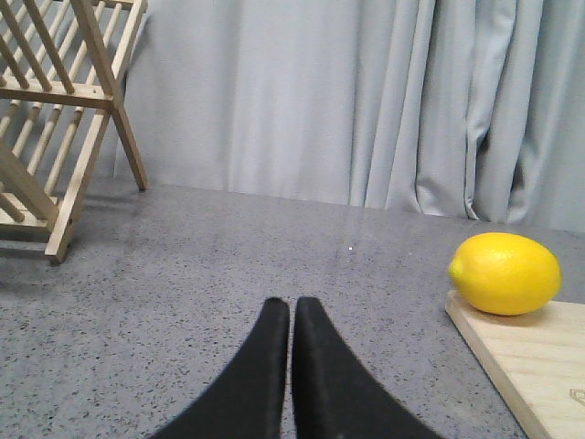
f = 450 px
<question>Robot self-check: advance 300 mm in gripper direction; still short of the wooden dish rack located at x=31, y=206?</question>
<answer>No.</answer>
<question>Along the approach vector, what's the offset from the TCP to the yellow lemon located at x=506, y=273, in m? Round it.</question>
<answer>0.19 m.</answer>
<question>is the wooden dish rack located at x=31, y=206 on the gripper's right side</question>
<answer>No.</answer>
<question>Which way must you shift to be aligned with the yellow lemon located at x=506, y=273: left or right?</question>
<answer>Right.</answer>
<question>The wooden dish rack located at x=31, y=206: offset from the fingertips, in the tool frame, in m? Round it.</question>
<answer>0.21 m left / 0.06 m down / 0.25 m forward.</answer>
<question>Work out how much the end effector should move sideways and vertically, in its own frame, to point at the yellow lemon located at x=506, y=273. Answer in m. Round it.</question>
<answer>0.16 m right / 0.09 m down.</answer>
